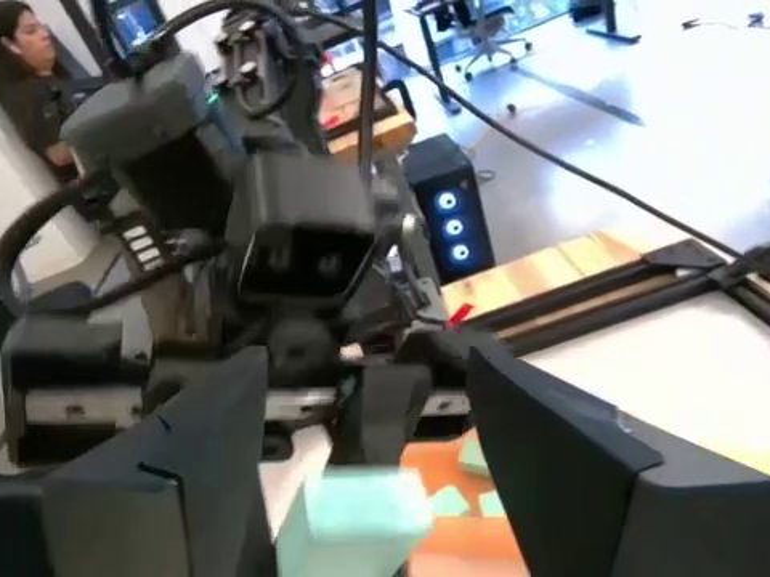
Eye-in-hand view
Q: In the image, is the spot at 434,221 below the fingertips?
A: No.
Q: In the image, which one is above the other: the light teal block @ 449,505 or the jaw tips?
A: The jaw tips appear above the light teal block @ 449,505 in the image.
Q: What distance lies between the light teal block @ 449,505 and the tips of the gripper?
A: About 38.7 centimetres straight-line.
